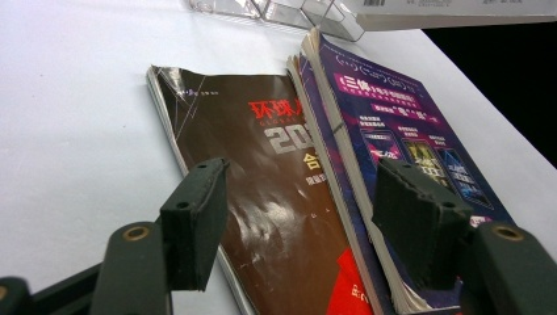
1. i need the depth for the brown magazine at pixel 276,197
182mm
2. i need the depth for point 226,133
195mm
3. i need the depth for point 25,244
119mm
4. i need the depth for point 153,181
159mm
